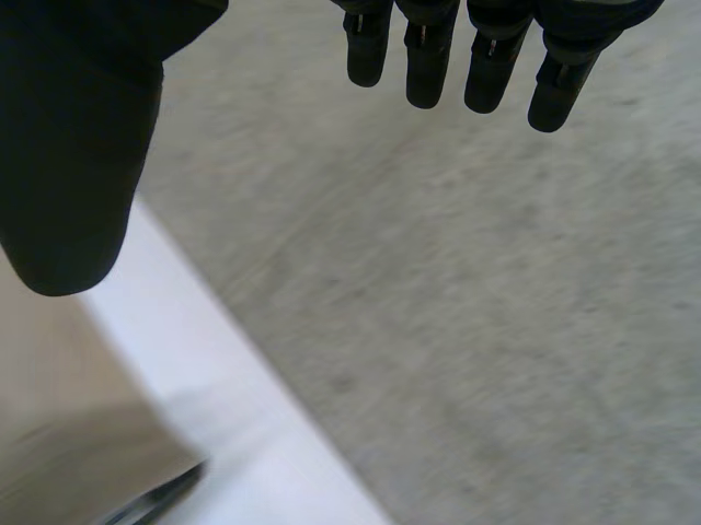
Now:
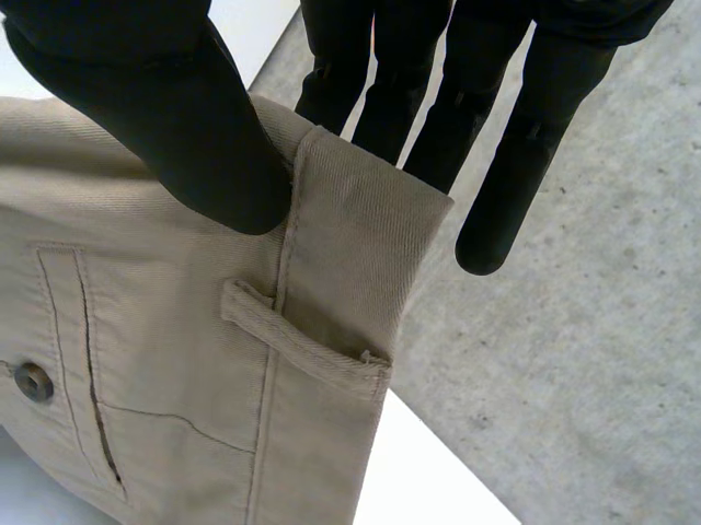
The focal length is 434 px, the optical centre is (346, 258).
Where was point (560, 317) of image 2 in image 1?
[446, 273]
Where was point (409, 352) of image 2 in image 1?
[272, 298]
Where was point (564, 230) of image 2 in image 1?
[467, 175]
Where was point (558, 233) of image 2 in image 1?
[459, 178]
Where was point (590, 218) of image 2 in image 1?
[496, 165]
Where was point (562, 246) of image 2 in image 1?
[461, 194]
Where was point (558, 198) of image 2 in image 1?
[465, 137]
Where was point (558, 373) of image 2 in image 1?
[434, 335]
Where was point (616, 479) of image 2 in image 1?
[476, 453]
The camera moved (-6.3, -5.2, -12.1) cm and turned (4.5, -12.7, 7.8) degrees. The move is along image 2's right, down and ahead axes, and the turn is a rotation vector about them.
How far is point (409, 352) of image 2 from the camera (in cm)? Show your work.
Same point in image 1: (272, 298)
Lens distortion: small
With the camera's turn undone = (272, 298) rotated by (-4.5, 12.7, -7.8) degrees = (377, 335)
Shift in x = 377 - 409 = -32 px
Pixels from centre = 377 - 346 = 31 px
Depth = (focal length × move right - pixels from centre × move ahead) / shift = (434 × (-6.3) - 31 × (-12.1)) / (-32) = (-2734.2 - (-375.1)) / (-32) = -2359.1 / (-32) = 73.7 cm
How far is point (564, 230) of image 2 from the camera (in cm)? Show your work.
Same point in image 1: (467, 175)
Lens distortion: small
With the camera's turn undone = (467, 175) rotated by (-4.5, 12.7, -7.8) degrees = (565, 180)
Shift in y = 180 - 230 = -50 px
Pixels from centre = 180 - 258 = -78 px
Depth = (focal length × move down - pixels from centre × move ahead) / shift = (434 × (-5.2) - (-78) × (-12.1)) / (-50) = (-2256.8 - 943.8) / (-50) = -3200.6 / (-50) = 64.0 cm
